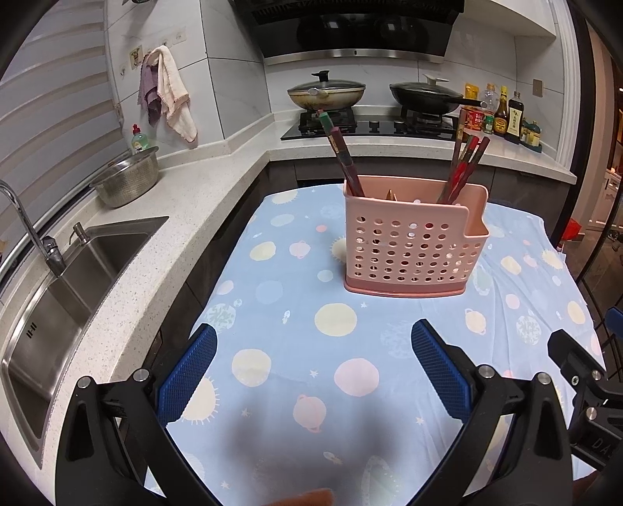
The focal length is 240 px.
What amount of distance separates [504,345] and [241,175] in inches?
24.80

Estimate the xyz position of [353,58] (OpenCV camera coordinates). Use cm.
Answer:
(20.7, -96.8, 89.1)

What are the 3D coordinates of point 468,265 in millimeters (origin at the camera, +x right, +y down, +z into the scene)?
(207, 17, 269)

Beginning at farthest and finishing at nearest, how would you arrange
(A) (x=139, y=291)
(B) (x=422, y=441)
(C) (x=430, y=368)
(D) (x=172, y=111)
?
(D) (x=172, y=111) → (A) (x=139, y=291) → (B) (x=422, y=441) → (C) (x=430, y=368)

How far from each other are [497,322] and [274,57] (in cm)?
131.2

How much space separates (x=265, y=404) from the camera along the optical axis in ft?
0.720

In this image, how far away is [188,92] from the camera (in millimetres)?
583

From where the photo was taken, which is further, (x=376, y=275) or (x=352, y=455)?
(x=376, y=275)

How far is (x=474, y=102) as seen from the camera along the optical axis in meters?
0.515

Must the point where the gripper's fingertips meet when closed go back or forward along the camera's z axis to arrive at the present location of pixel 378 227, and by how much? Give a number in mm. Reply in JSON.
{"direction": "forward", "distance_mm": 123}

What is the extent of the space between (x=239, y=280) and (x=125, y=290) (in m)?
0.191

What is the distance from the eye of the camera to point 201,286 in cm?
41.1

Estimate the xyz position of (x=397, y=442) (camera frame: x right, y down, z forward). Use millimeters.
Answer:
(85, 189, 172)

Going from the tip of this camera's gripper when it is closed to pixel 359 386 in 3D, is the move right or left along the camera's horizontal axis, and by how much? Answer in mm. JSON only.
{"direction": "right", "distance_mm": 51}

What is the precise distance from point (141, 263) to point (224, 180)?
0.985 feet

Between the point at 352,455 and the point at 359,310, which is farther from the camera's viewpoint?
the point at 359,310

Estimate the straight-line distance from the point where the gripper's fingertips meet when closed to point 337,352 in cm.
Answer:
15.8

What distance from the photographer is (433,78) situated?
2.201ft

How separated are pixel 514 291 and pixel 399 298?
0.681ft

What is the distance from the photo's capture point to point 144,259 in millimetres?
338

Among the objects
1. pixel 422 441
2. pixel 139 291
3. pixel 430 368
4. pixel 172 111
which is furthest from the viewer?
pixel 172 111

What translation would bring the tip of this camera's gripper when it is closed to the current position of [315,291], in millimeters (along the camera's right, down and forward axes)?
(5, 20, 204)

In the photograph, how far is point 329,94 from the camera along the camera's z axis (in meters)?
0.729

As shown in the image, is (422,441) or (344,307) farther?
(344,307)

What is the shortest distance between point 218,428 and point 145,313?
0.173m

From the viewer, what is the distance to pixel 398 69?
0.893 m

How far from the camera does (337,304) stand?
1.029ft
